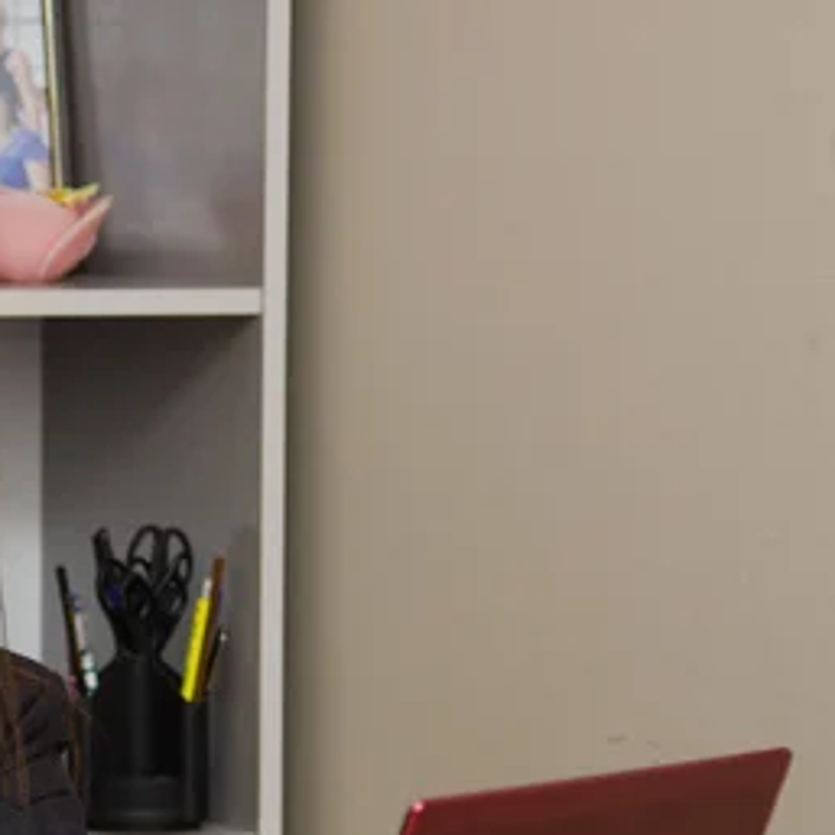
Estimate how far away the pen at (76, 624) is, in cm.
449.8
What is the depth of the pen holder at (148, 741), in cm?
435.2
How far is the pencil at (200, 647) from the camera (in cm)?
440.1
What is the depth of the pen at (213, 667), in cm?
441.3
